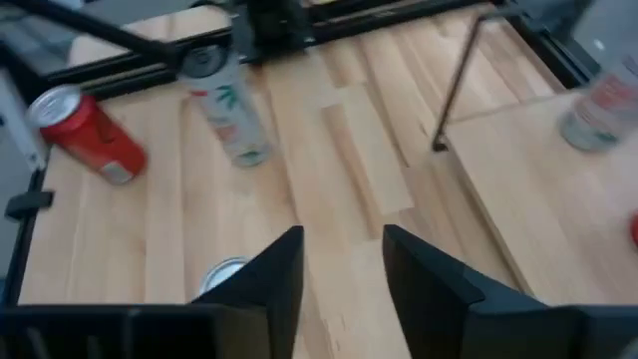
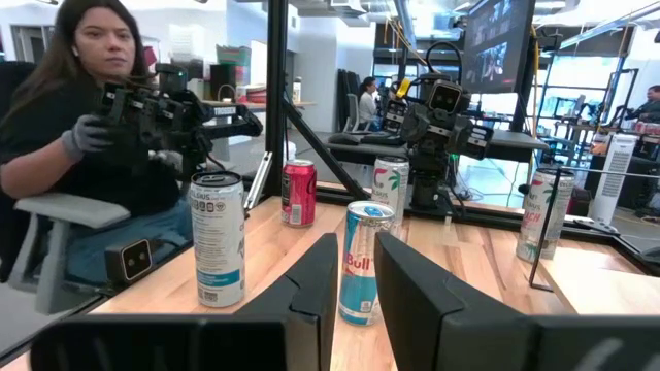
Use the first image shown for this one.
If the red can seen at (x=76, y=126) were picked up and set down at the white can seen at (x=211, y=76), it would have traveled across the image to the right.
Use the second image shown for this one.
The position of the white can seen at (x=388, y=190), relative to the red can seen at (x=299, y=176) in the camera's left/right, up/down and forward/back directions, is 14.8 cm right, 2.4 cm down and 5.9 cm back.
